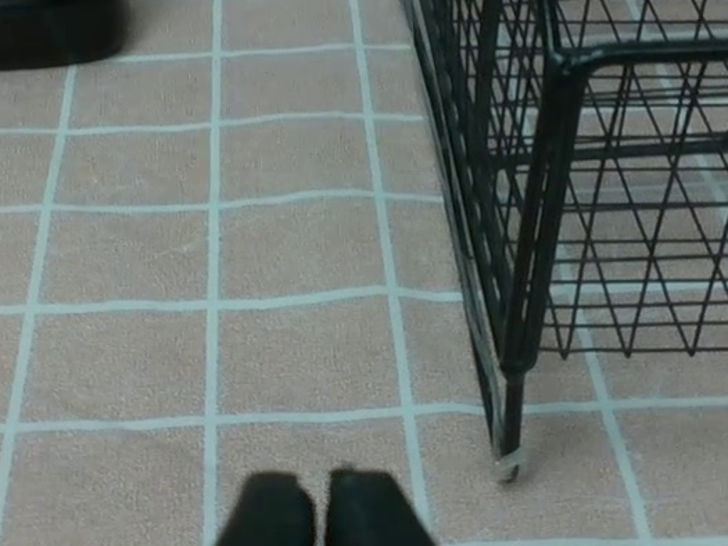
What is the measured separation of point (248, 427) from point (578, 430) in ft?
0.238

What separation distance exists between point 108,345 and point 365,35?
159mm

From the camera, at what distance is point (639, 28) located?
15.99 inches

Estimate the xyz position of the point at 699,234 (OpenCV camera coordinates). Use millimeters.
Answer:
(87, -10, 330)

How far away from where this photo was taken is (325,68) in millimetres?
390

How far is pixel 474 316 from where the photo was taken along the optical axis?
0.956ft

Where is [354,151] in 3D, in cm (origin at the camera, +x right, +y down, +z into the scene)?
(-0.3, -3.5, 35.7)

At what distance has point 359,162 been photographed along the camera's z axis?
0.352m

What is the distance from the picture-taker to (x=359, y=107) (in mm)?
374

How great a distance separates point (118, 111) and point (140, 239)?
0.203 ft

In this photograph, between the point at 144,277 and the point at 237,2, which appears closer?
the point at 144,277

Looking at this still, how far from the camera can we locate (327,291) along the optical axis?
0.311 metres

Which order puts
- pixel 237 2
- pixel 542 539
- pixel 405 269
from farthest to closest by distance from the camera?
pixel 237 2, pixel 405 269, pixel 542 539

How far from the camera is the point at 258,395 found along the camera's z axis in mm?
284

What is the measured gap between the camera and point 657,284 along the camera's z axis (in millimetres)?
315

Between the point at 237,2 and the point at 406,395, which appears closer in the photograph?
the point at 406,395

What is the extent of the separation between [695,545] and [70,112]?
0.215m

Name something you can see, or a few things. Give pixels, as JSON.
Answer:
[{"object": "wire rack", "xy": [565, 58]}]
